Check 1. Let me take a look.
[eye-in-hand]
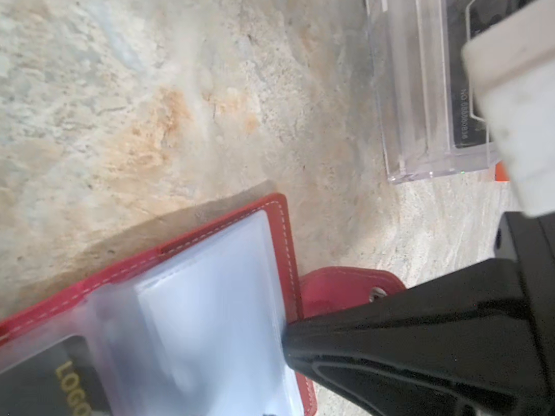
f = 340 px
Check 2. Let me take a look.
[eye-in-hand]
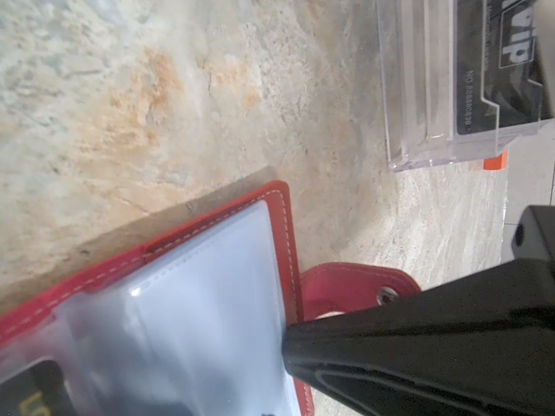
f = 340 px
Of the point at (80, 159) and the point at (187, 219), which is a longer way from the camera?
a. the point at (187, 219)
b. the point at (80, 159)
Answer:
a.
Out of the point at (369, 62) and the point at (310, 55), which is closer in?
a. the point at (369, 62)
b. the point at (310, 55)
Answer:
b.
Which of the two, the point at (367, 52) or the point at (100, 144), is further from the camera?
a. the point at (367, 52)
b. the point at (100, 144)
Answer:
a.
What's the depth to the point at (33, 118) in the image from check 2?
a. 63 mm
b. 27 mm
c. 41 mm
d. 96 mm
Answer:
a.
